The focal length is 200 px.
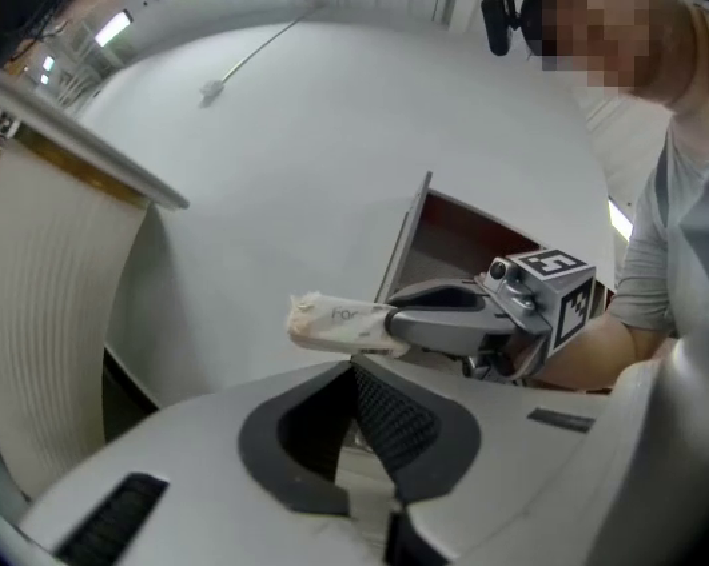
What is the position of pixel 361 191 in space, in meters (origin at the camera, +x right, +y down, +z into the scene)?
(0.021, -0.246, 0.510)

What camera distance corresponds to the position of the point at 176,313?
47.1 centimetres

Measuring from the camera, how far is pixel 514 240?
15.76 inches

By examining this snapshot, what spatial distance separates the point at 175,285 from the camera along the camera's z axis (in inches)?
18.77

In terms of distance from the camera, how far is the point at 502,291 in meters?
0.166

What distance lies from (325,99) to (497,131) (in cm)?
64.1

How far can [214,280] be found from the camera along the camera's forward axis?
1.580 feet

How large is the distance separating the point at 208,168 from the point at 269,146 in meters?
0.225

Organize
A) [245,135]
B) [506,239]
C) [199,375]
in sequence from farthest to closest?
[245,135]
[199,375]
[506,239]

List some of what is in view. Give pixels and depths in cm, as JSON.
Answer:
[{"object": "pack", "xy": [333, 322], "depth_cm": 16.3}]

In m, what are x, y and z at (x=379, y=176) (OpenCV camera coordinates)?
(0.074, -0.294, 0.514)

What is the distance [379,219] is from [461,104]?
60.8 cm

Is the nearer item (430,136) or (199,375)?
(199,375)

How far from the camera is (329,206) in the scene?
50.4 cm

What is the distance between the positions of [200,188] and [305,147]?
0.368 m

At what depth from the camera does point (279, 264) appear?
0.489 metres

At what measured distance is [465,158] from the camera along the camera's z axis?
0.524m
